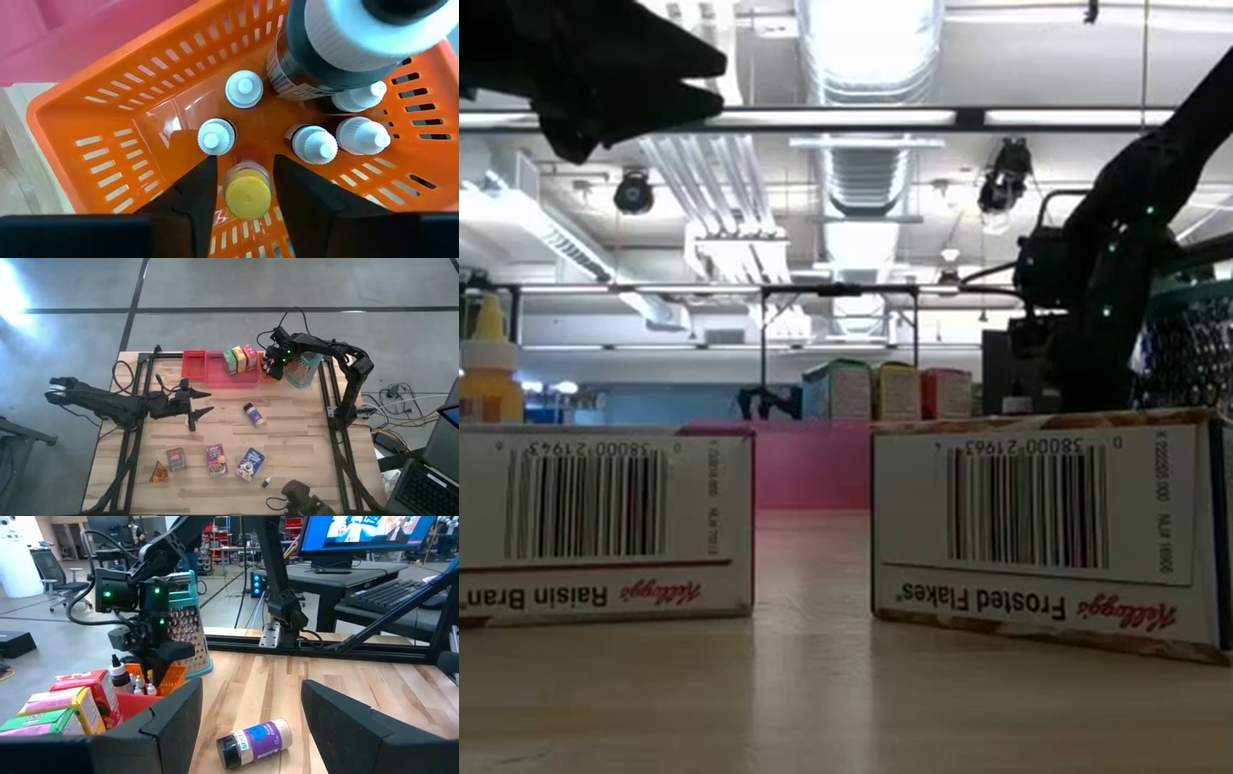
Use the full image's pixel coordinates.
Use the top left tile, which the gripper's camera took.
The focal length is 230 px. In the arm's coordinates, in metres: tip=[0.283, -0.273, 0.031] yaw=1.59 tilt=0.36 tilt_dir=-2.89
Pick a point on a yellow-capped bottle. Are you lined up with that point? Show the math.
Yellow-capped bottle: at (247, 197)
Going straight down, the gripper lands at: (250, 167)
Gap right in the picture ~ -0.001 m
Gap up in the picture ~ -0.005 m
Picture right, in the arm's axes = (cos(yaw), sin(yaw)) = (cos(1.59), sin(1.59)) = (-0.019, 1.000)
Picture up, in the arm's axes = (-sin(yaw), cos(yaw)) = (-1.000, -0.019)
Move = gap right * picture right + gap up * picture up = -0.001 * (-0.019, 1.000) + (-0.005) * (-1.000, -0.019) = (0.005, -0.001) m
Goal = tip + move = (0.283, -0.273) + (0.005, -0.001) = (0.288, -0.274) m
Length of the move = sqrt(0.005**2 + (-0.001)**2) = 0.005 m
Lined up (within 0.02 m)? 0.005 < 0.02, so yes
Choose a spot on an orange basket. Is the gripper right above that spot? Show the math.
Orange basket: at (108, 108)
Going straight down, the gripper lands at: (250, 167)
Gap right in the picture ~ -0.073 m
Gap up in the picture ~ 0.027 m
Picture right, in the arm's axes = (cos(yaw), sin(yaw)) = (cos(1.59), sin(1.59)) = (-0.019, 1.000)
Picture up, in the arm's axes = (-sin(yaw), cos(yaw)) = (-1.000, -0.019)
Move = gap right * picture right + gap up * picture up = -0.073 * (-0.019, 1.000) + 0.027 * (-1.000, -0.019) = (-0.026, -0.074) m
Goal = tip + move = (0.283, -0.273) + (-0.026, -0.074) = (0.257, -0.347) m
Length of the move = sqrt((-0.026)**2 + (-0.074)**2) = 0.078 m
Lined up (within 0.02 m)? 0.078 >= 0.02, so no
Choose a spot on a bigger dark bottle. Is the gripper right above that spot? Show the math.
Bigger dark bottle: at (337, 43)
Going straight down, the gripper lands at: (250, 167)
Gap right in the picture ~ 0.019 m
Gap up in the picture ~ 0.038 m
Picture right, in the arm's axes = (cos(yaw), sin(yaw)) = (cos(1.59), sin(1.59)) = (-0.019, 1.000)
Picture up, in the arm's axes = (-sin(yaw), cos(yaw)) = (-1.000, -0.019)
Move = gap right * picture right + gap up * picture up = 0.019 * (-0.019, 1.000) + 0.038 * (-1.000, -0.019) = (-0.038, 0.018) m
Goal = tip + move = (0.283, -0.273) + (-0.038, 0.018) = (0.245, -0.255) m
Length of the move = sqrt((-0.038)**2 + 0.018**2) = 0.042 m
Lined up (within 0.02 m)? 0.042 >= 0.02, so no
